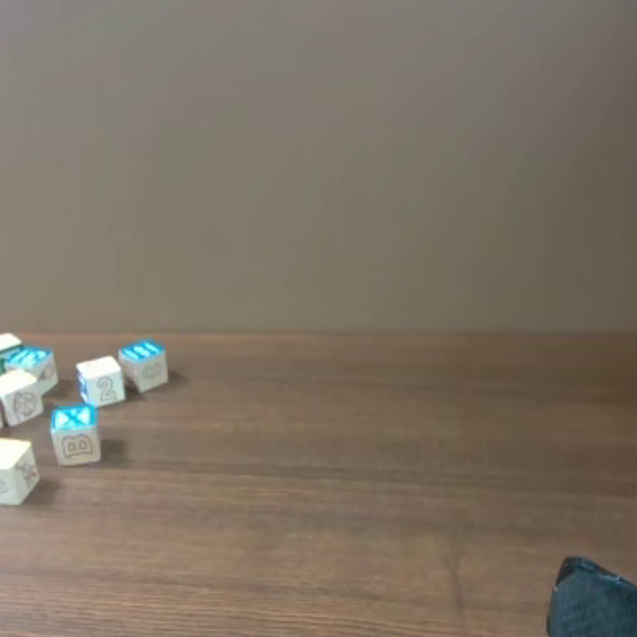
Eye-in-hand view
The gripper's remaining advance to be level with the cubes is 10.2 in.
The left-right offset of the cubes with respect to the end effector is 5.9 in left.
